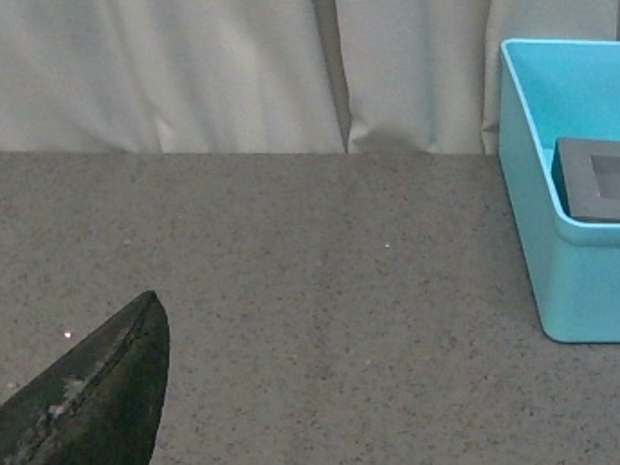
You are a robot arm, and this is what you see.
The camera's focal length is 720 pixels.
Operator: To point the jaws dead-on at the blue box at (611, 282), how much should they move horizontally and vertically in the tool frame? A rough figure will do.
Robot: Move 117mm to the right and 193mm down.
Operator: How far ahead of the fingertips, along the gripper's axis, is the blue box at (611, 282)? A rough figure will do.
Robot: It's 249mm.
